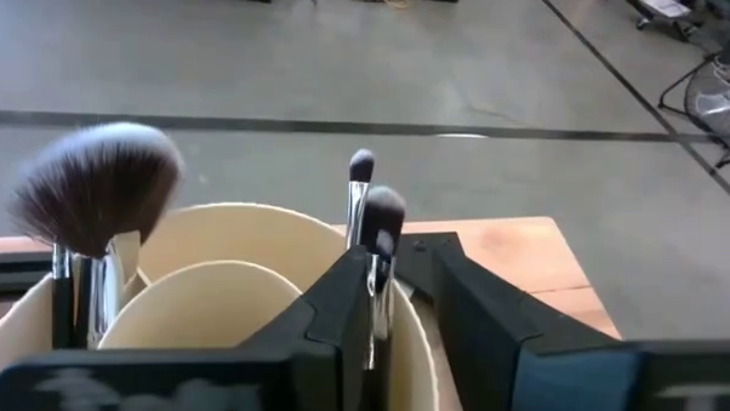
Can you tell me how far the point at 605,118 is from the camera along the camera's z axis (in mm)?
2122

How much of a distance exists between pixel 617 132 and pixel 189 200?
2.097 meters

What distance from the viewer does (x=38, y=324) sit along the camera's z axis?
0.451ft

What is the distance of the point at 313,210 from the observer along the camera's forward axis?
136.1 centimetres

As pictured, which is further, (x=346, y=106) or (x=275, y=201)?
(x=346, y=106)

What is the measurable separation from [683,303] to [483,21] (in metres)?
2.000

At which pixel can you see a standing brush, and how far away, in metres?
(381, 230), 0.148 metres

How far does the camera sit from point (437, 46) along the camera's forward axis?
7.385ft

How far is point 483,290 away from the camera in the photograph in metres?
0.078

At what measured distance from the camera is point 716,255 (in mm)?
1618

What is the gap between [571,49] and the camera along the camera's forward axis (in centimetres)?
258.3

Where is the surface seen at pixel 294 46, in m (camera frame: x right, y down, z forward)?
(-0.356, -0.797, 1.961)

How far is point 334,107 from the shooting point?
67.96 inches

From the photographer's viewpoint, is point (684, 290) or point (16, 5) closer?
point (684, 290)

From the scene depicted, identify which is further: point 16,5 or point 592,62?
point 592,62

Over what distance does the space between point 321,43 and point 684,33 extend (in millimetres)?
2920

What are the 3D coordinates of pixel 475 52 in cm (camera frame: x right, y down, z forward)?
(65.6, -90.4, 229.9)

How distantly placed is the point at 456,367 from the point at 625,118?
257.3cm
